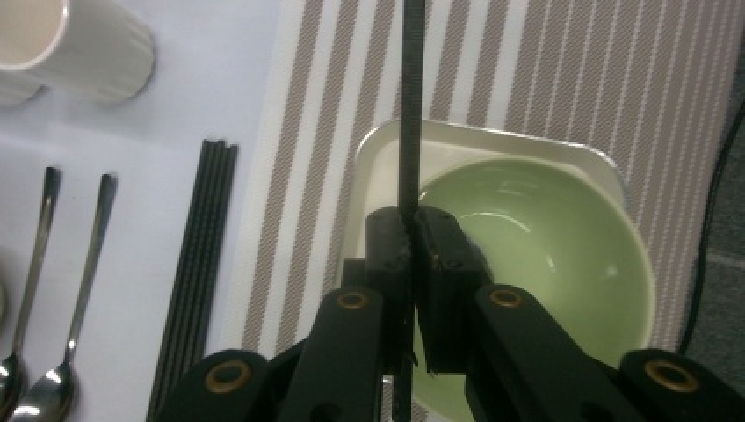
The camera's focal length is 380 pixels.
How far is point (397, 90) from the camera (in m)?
0.236
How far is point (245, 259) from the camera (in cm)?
24.5
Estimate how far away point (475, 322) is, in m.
0.070
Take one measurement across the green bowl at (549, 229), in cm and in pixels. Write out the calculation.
True size ≈ 10.0 cm
Edges: (464, 167), (650, 317)
Size in pixels = √((650 − 464)² + (317 − 167)²) = 239 px
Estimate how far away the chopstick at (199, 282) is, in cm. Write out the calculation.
True size ≈ 2.5 cm
Edges: (176, 278), (214, 286)
Size in pixels = √((214 − 176)² + (286 − 278)²) = 39 px
Depth = focal length × true size ÷ size in pixels = 380 × 2.5 ÷ 39 = 24.4 cm
